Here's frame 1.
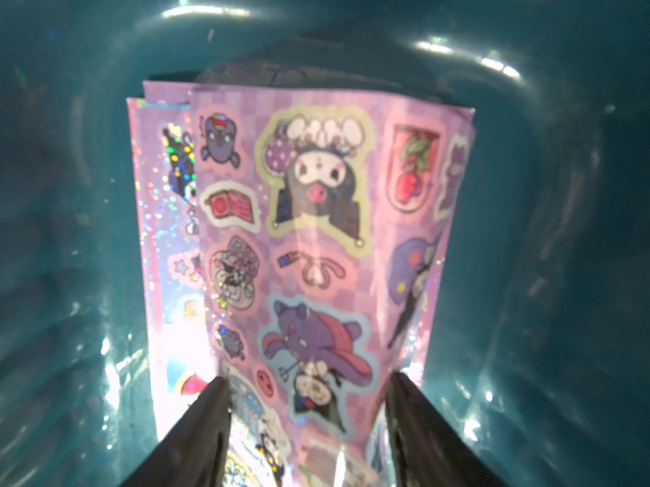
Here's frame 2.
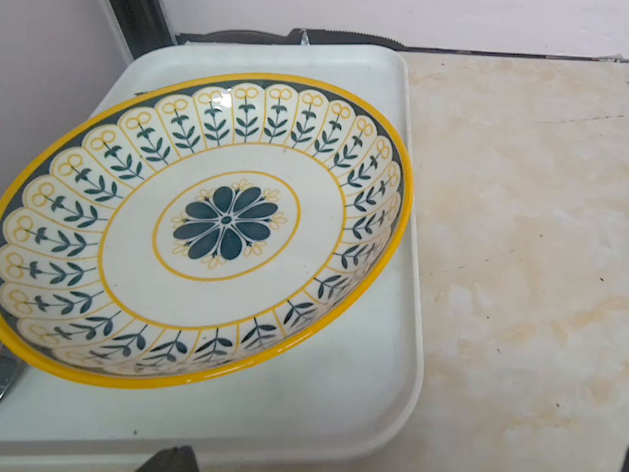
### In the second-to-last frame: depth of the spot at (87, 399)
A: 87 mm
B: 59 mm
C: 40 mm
A: 87 mm

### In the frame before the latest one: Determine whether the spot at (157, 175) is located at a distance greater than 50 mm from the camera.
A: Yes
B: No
A: Yes

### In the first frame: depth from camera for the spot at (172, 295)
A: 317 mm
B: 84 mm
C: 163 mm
B: 84 mm

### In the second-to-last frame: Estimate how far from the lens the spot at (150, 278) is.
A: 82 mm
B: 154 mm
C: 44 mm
A: 82 mm

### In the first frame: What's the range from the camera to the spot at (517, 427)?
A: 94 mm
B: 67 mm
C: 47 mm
A: 94 mm

